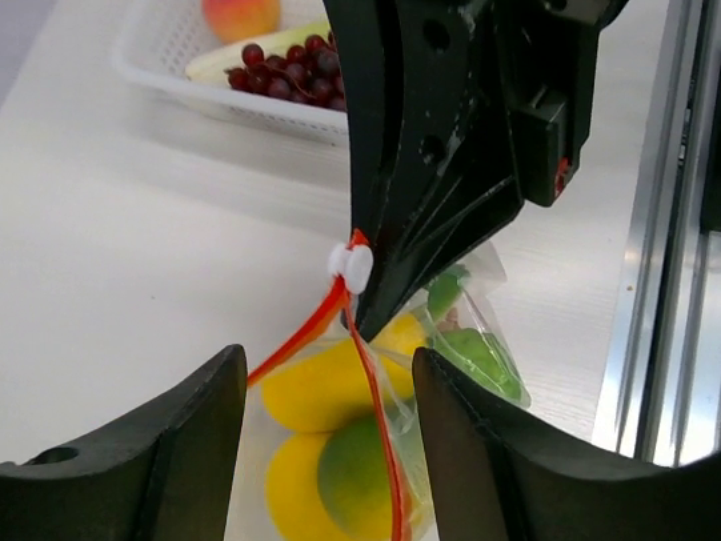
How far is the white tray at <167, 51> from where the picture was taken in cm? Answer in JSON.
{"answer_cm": 51.9}

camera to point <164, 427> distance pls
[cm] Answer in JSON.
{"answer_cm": 8.6}

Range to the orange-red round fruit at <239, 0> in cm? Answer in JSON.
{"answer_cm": 51.0}

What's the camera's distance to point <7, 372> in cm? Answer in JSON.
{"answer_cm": 49.4}

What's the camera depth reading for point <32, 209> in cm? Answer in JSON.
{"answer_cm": 55.6}

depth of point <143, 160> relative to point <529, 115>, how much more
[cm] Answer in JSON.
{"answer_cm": 40.1}

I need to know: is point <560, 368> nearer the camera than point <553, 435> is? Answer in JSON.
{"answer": false}

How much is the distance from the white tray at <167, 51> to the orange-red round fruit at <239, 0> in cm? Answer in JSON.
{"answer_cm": 8.7}

